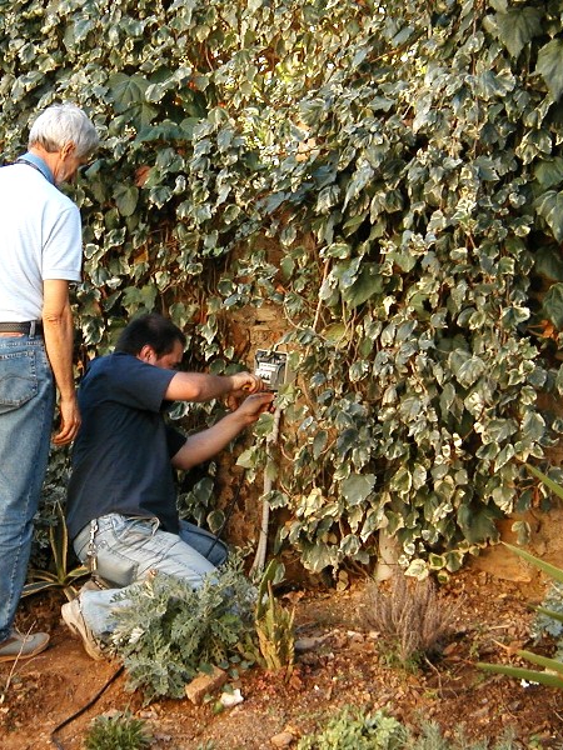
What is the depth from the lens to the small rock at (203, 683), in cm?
380.9
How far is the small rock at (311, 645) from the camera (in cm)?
412.9
